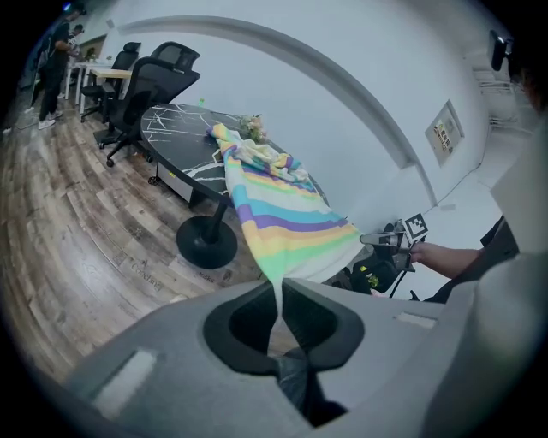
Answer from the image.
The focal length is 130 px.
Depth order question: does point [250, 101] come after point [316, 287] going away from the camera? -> Yes.
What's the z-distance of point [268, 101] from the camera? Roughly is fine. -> Approx. 35 inches.
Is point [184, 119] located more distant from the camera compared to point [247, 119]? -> No.
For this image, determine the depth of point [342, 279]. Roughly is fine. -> Approx. 52 inches.
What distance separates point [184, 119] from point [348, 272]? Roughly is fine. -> Approx. 72 inches.
